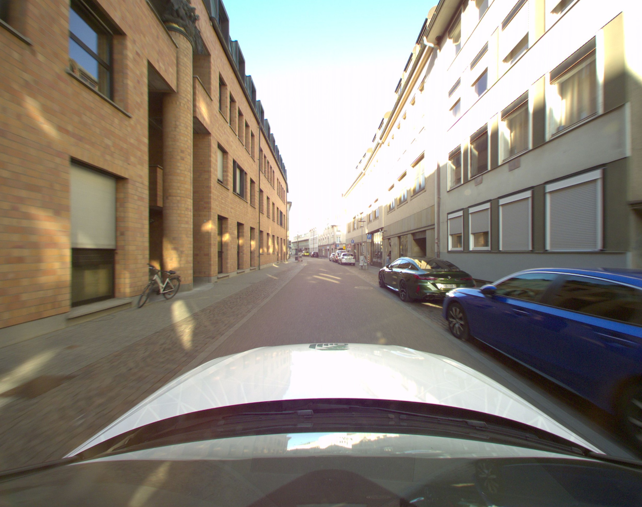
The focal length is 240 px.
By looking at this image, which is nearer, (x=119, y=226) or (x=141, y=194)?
(x=119, y=226)

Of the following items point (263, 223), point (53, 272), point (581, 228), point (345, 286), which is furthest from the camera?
point (263, 223)

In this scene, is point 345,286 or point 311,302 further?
point 345,286

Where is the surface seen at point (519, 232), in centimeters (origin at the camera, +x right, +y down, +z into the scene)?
(553, -56, 686)

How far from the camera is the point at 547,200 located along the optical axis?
5.98m

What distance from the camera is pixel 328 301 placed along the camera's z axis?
7055 millimetres

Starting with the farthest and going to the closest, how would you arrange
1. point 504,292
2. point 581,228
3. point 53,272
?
point 581,228 → point 53,272 → point 504,292

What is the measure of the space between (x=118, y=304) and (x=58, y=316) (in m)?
1.34

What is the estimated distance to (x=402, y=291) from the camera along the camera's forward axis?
776cm

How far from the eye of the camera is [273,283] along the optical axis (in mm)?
11452

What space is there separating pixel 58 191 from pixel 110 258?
2132 mm

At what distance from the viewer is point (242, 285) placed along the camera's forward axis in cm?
1111

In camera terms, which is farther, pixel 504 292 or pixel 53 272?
pixel 53 272

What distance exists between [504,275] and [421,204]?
36.7 feet

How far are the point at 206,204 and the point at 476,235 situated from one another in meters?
11.9

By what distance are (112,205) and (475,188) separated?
450 inches

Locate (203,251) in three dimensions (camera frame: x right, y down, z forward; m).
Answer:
(-5.92, -0.02, 11.66)

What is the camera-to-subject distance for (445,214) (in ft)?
36.4

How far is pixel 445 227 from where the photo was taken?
11059 mm

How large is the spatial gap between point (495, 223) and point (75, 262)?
36.5 feet

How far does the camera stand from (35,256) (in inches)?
168

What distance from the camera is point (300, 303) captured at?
6913 millimetres

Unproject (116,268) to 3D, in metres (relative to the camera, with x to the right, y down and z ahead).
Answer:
(-5.60, 0.43, 6.44)
